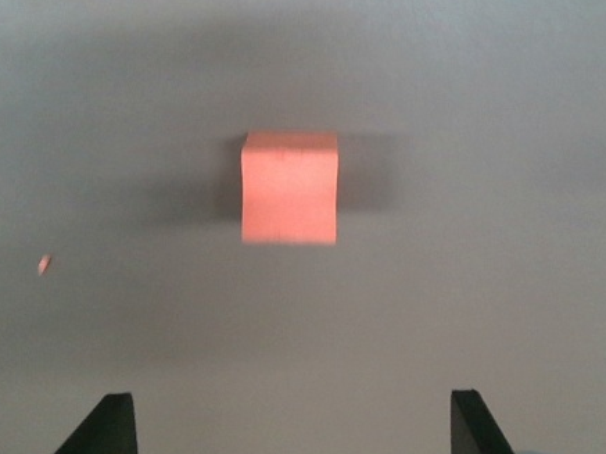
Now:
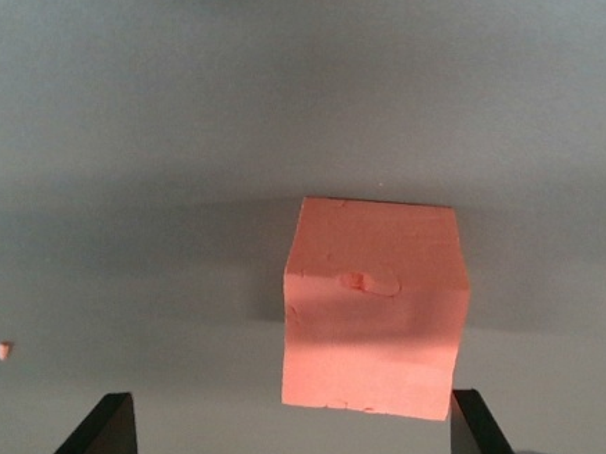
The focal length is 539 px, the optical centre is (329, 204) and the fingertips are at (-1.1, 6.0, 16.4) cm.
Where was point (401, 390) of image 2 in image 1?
[308, 223]
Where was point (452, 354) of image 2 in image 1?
[333, 197]
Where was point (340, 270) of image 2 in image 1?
[272, 153]
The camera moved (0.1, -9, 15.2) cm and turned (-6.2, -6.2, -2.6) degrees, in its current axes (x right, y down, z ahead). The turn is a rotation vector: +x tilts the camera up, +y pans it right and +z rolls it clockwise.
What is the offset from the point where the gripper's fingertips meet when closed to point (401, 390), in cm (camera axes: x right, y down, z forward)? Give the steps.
In image 1: (308, 223)
Lens distortion: small
With the camera's turn undone = (308, 223) rotated by (6.2, 6.2, 2.6) degrees = (367, 165)
Shift in y = 165 - 390 = -225 px
Pixels from centre = 165 - 204 = -39 px
Depth = (focal length * move down - pixels from centre * move ahead) / shift = (539 * (-9) - (-39) * 15.2) / (-225) = (-4851 - (-592.8)) / (-225) = -4258.2 / (-225) = 18.9 cm
Right of the camera = (x - centre x) * depth / focal length = (401 - 329) * 18.9 / 539 = 2.5 cm
Down from the camera = (y - centre y) * depth / focal length = (390 - 204) * 18.9 / 539 = 6.5 cm
From the fingertips = (right, down, depth) - fingertips = (2.5, 6.5, 18.9) - (-1.1, 6.0, 16.4) = (3.6, 0.5, 2.5) cm
Would closing now pinch that exact spot? no
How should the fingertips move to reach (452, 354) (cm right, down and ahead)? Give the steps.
In image 1: (333, 197)
Lens distortion: small
With the camera's turn undone = (333, 197) rotated by (6.2, 6.2, 2.6) degrees = (394, 140)
Shift in y = 140 - 354 = -214 px
Pixels from centre = 140 - 204 = -64 px
Depth = (focal length * move down - pixels from centre * move ahead) / shift = (539 * (-9) - (-64) * 15.2) / (-214) = (-4851 - (-972.8)) / (-214) = -3878.2 / (-214) = 18.1 cm
Right of the camera = (x - centre x) * depth / focal length = (452 - 329) * 18.1 / 539 = 4.1 cm
Down from the camera = (y - centre y) * depth / focal length = (354 - 204) * 18.1 / 539 = 5.0 cm
From the fingertips = (right, down, depth) - fingertips = (4.1, 5.0, 18.1) - (-1.1, 6.0, 16.4) = (5.2, -1.0, 1.7) cm
Would closing now pinch that exact spot? no
